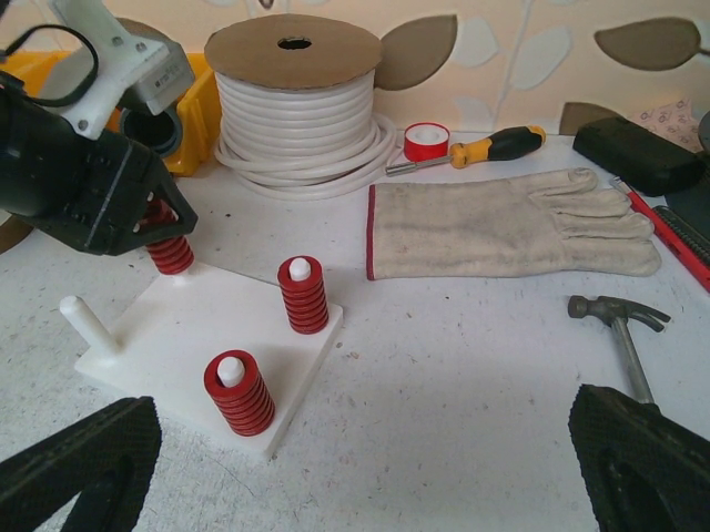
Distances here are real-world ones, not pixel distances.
Going straight from the point at 501,27 to the point at 673,125 covers 0.221 meters.
The z-distance from the camera to the point at 501,27 is 0.467 meters.
Of the point at 47,52 and the point at 670,374, the one with the larger depth is the point at 47,52.
Weighing the point at 101,480 against the point at 373,42 for camera distance, the nearer is the point at 101,480.
The photo places the point at 673,125 at a depth of 0.474 meters.
The 3D distance between the point at 670,374 and the point at 47,52 comes to 0.753 meters.
The distance between the lens and the point at 418,418 is 0.280 meters.
